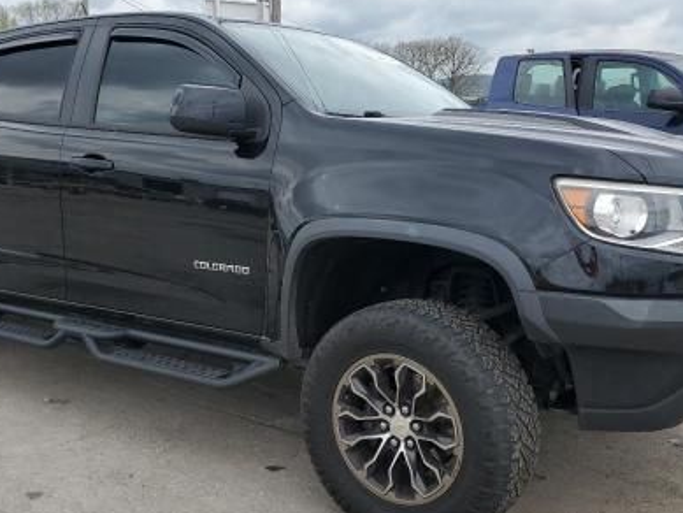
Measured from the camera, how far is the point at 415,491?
2955mm

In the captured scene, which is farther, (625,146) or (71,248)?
(71,248)

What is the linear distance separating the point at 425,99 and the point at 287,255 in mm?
1281

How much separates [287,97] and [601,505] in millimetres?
1934

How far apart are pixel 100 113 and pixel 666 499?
9.15 feet

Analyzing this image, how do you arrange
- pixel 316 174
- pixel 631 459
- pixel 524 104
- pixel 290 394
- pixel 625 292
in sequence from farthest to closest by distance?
1. pixel 524 104
2. pixel 290 394
3. pixel 631 459
4. pixel 316 174
5. pixel 625 292

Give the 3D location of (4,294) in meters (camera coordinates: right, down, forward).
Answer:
(-1.65, 0.18, 4.26)

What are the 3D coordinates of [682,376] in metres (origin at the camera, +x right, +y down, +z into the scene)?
(1.01, 0.36, 2.71)

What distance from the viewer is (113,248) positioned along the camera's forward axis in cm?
372

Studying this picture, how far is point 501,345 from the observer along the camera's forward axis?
292 centimetres

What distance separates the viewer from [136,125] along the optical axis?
12.2 ft

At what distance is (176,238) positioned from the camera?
3.51 metres

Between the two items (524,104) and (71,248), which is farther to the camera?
(524,104)

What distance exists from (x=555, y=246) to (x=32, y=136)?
8.15ft

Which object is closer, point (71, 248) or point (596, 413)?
point (596, 413)

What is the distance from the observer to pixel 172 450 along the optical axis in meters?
3.76

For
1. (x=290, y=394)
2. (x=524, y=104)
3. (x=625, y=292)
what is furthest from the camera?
(x=524, y=104)

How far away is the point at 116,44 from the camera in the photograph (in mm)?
3905

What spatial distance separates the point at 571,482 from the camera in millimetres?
3610

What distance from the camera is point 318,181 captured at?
3.12m

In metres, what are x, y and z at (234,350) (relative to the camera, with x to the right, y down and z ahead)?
(-0.42, 0.37, 3.49)

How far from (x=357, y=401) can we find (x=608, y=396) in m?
0.81

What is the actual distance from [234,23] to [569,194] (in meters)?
1.73
